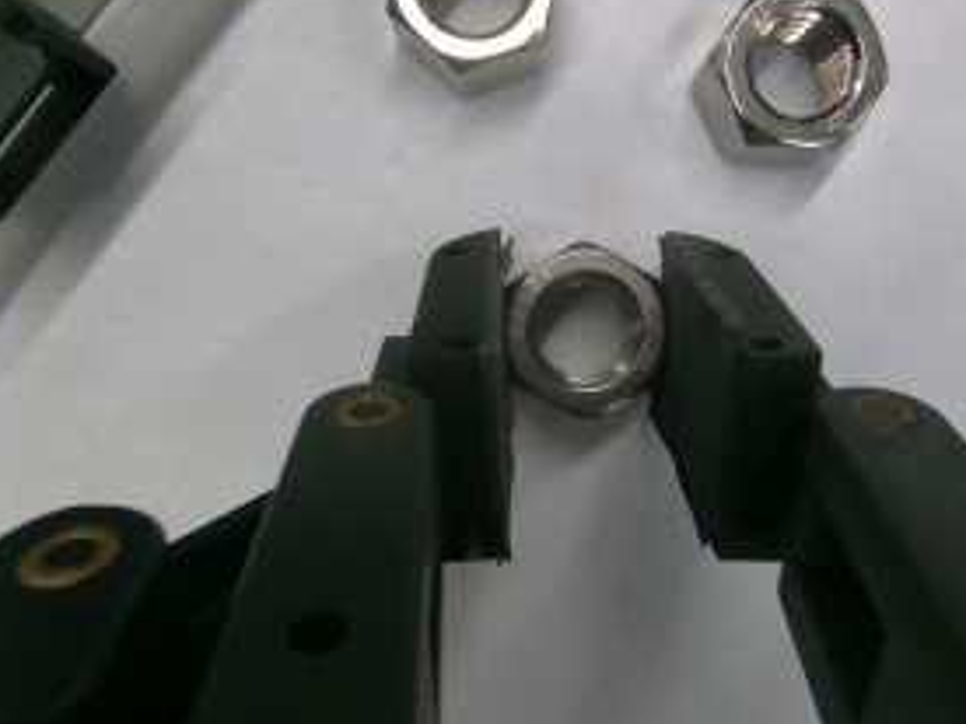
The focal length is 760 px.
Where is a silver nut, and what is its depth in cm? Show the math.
Pixel: (810, 15)
Edges: (725, 32), (859, 121)
Apparent size = √((859 - 725)² + (121 - 32)²) = 161 px
Real size ≈ 2.1 cm
Distance = focal length × real size / apparent size = 760 × 2.1 / 161 = 9.9 cm
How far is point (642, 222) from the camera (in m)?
0.108
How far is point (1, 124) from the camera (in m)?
0.088
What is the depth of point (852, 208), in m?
0.108
